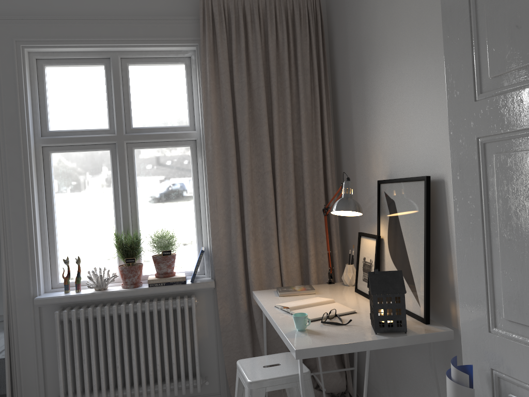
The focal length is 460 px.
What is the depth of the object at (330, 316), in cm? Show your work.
Opposite edges: (322, 316), (352, 320)
True span ≈ 13.2 cm
Apparent span = √((352 - 322)² + (320 - 316)²) = 30 px
Distance = focal length × true span / apparent span = 460 × 13.2 / 30 = 202.4 cm
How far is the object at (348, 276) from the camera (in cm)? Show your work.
Opposite edges: (349, 264), (348, 286)
True span ≈ 13.0 cm
Apparent span = √((349 - 348)² + (286 - 264)²) = 22 px
Distance = focal length × true span / apparent span = 460 × 13.0 / 22 = 271.8 cm
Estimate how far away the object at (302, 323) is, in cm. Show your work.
Opposite edges: (294, 321), (311, 321)
True span ≈ 7.2 cm
Apparent span = 311 - 294 = 17 px
Distance = focal length × true span / apparent span = 460 × 7.2 / 17 = 194.8 cm
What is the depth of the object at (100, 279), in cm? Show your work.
Opposite edges: (87, 276), (118, 276)
True span ≈ 19.3 cm
Apparent span = 118 - 87 = 31 px
Distance = focal length × true span / apparent span = 460 × 19.3 / 31 = 286.4 cm
